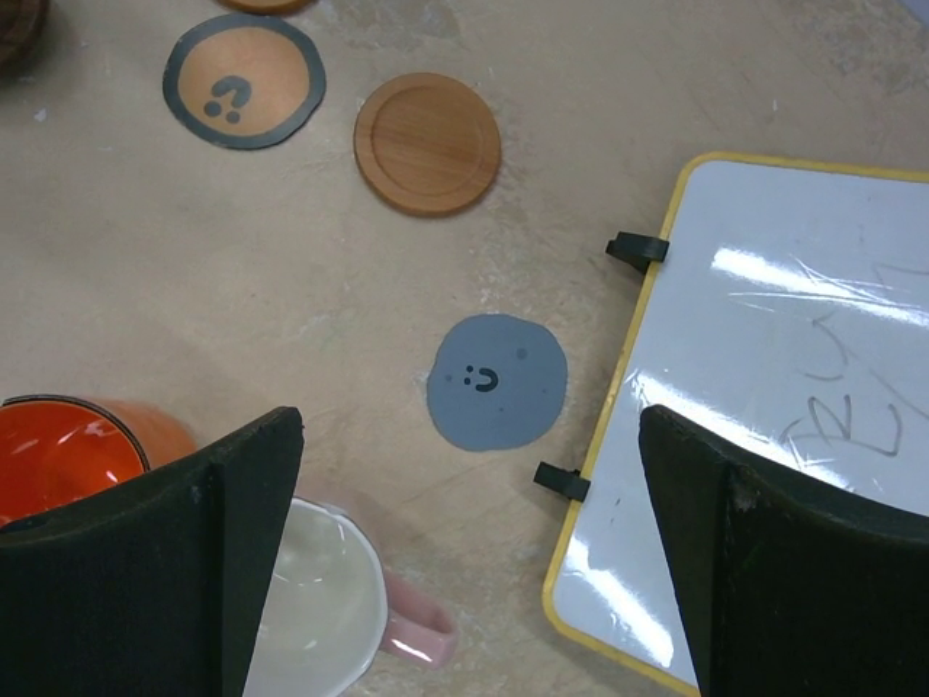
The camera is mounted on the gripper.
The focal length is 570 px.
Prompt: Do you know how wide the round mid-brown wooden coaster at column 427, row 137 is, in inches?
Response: 3.5 in

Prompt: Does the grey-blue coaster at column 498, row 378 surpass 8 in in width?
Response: No

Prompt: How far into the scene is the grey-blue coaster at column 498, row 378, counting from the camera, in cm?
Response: 34.9 cm

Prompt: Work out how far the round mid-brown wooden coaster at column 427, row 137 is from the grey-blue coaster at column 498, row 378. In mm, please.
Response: 154 mm

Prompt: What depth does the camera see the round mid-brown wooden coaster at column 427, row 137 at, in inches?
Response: 13.7 in

